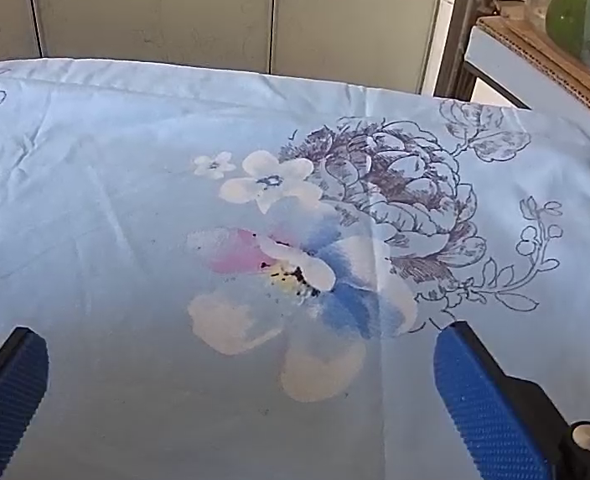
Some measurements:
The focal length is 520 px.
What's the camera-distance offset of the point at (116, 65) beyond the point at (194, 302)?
10.5 cm
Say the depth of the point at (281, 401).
19.0 cm
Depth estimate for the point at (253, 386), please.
19.3 cm
